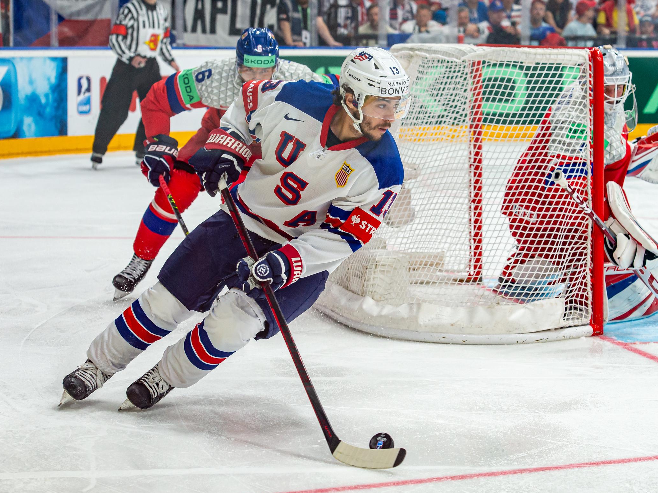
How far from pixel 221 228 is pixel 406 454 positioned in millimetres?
942

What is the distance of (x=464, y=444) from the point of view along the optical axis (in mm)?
4865

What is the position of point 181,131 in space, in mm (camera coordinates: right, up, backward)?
(-1484, 1161, -18088)

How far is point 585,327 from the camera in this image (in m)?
6.97

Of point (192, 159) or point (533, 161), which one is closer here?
point (192, 159)

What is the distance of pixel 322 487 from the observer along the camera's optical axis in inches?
169

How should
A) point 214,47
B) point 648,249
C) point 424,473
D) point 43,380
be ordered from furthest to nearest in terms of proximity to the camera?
point 214,47 → point 648,249 → point 43,380 → point 424,473

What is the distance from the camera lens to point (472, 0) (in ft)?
62.8

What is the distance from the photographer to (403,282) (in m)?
7.38

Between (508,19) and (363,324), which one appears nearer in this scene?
(363,324)

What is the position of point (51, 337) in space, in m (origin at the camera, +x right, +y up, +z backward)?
(-1.04, -0.34, -6.73)

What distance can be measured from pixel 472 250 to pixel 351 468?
304 centimetres

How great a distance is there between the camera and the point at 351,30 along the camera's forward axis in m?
19.0

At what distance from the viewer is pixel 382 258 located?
7.39m

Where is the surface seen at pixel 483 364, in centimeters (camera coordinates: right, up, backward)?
(54, -42, -632)

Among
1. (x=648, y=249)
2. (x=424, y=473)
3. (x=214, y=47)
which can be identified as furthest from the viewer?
(x=214, y=47)

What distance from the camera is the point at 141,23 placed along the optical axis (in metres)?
16.0

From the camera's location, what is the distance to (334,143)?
16.4ft

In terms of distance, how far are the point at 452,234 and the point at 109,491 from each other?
202 inches

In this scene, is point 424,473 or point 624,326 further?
point 624,326

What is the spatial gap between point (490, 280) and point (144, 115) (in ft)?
5.88

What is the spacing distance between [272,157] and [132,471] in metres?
1.15

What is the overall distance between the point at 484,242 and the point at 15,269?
2294 millimetres
